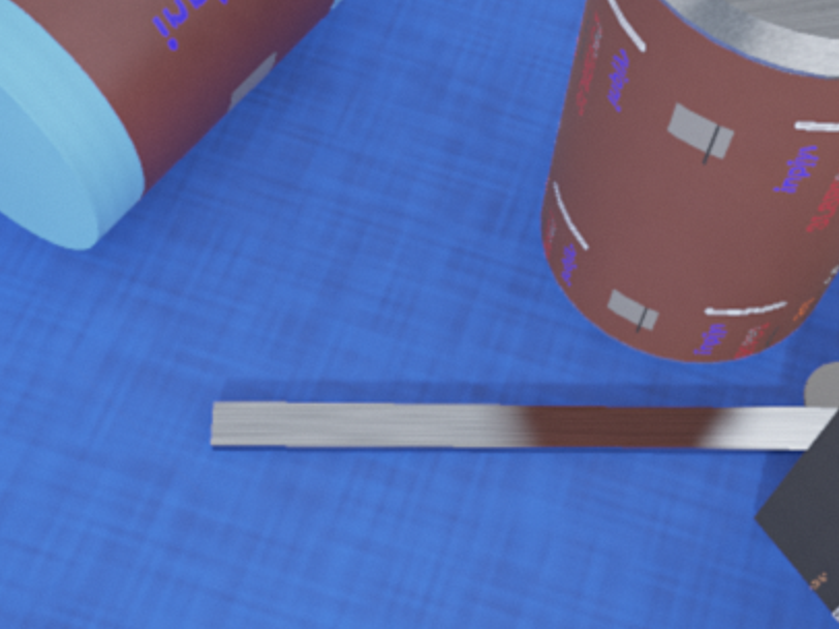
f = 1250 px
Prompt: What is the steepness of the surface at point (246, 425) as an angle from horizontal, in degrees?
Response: 0 degrees

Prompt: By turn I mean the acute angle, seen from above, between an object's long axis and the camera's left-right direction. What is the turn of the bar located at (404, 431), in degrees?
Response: 0 degrees

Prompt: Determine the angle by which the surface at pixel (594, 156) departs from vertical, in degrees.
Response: 0 degrees

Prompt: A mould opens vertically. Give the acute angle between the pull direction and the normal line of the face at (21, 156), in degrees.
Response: 90 degrees

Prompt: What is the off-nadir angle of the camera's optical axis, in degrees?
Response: 30 degrees

